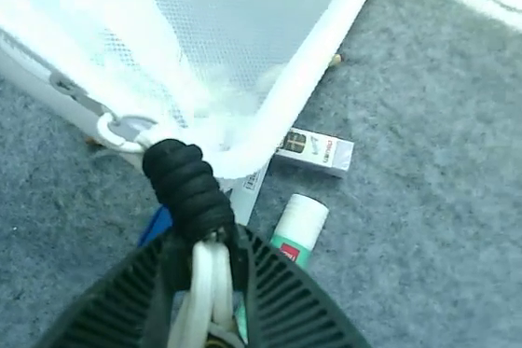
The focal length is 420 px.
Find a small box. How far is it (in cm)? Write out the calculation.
Location: (315, 150)
Opposite edges: (310, 165), (321, 134)
Apparent size = sqrt((321 - 310)^2 + (165 - 134)^2) = 33 px
Physical size: about 1.7 cm
Distance from the camera = focal length * physical size / apparent size = 420 * 1.7 / 33 = 21.6 cm
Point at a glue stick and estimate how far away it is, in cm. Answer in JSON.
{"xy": [298, 224], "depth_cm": 19.3}
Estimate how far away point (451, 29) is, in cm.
24.0
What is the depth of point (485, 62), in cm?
23.3
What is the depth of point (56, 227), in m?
0.218
